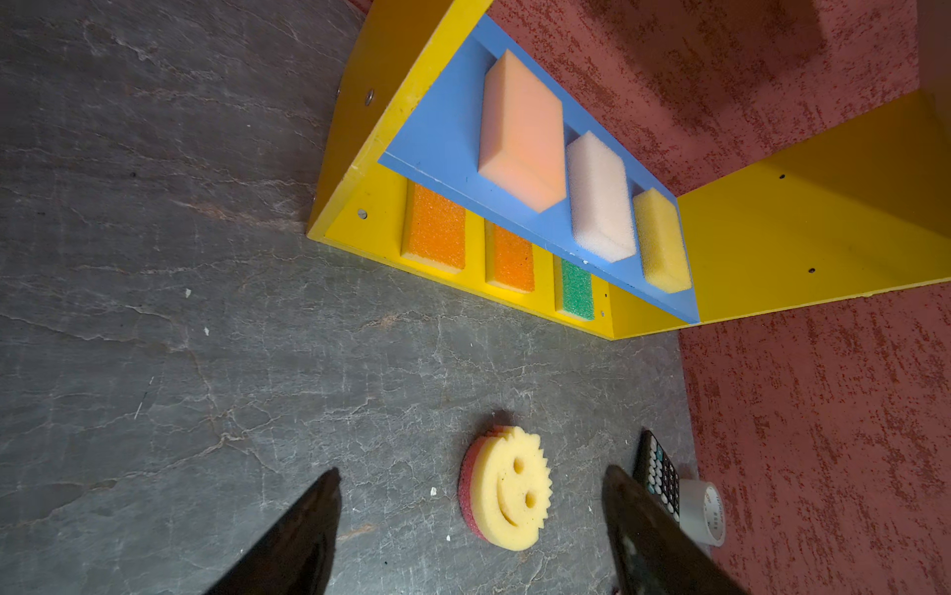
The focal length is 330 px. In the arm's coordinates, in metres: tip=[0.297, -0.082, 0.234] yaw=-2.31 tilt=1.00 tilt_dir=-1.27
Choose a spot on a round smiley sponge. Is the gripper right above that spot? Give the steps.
Round smiley sponge: at (508, 494)
Where the gripper would land: (288, 450)
Offset right in the picture: about 0.200 m
Offset up in the picture: about -0.045 m
Picture right, in the arm's axes = (cos(yaw), sin(yaw)) = (cos(-2.31), sin(-2.31)) = (-0.674, -0.739)
Picture up, in the arm's axes = (-sin(yaw), cos(yaw)) = (0.739, -0.674)
Move = offset right * picture right + offset up * picture up = 0.200 * (-0.674, -0.739) + (-0.045) * (0.739, -0.674) = (-0.168, -0.117) m
Target = tip + move = (0.297, -0.082) + (-0.168, -0.117) = (0.129, -0.199) m
Length of the move = sqrt((-0.168)^2 + (-0.117)^2) = 0.205 m
Lined up (within 0.02 m)? 0.205 >= 0.02, so no
